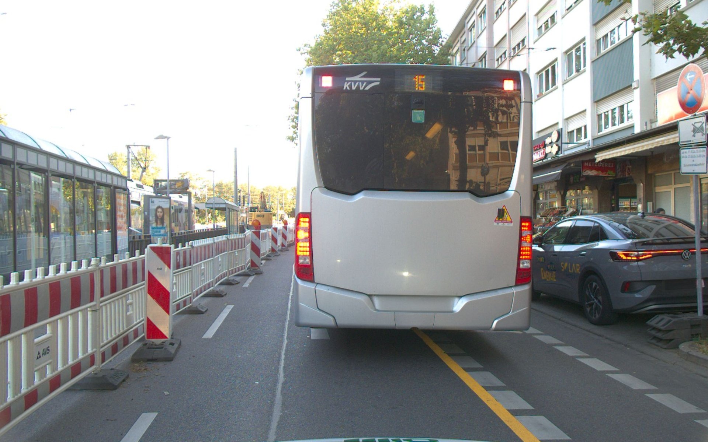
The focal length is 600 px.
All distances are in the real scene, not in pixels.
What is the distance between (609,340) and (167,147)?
19.4m

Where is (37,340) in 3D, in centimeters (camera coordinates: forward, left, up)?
(416, 225, -82)

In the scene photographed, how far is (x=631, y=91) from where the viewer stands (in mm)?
20174

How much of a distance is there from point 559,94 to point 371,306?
23189 millimetres

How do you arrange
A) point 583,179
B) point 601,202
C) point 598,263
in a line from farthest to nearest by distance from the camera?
point 583,179, point 601,202, point 598,263

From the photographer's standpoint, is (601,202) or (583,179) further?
(583,179)

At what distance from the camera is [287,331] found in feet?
26.6

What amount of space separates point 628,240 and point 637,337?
52.1 inches

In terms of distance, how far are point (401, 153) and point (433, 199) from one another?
556 mm

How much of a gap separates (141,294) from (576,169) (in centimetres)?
2097

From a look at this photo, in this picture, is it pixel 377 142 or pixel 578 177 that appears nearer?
pixel 377 142

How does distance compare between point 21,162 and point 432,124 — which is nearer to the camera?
point 432,124

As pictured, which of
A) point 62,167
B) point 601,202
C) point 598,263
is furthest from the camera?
point 601,202

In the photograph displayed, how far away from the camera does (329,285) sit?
6087mm

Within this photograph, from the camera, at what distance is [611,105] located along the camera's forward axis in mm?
21640

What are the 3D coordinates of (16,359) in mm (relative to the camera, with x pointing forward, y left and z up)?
(3905, 2251, -890)

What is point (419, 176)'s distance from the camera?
6.07 metres

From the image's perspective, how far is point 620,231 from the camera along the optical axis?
8.73 meters

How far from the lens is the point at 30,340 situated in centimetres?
410

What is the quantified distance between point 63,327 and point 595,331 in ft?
22.8

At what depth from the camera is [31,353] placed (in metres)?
4.12

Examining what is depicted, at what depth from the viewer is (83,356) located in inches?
199

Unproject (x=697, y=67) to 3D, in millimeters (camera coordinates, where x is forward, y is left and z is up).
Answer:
(7208, -4091, 1728)
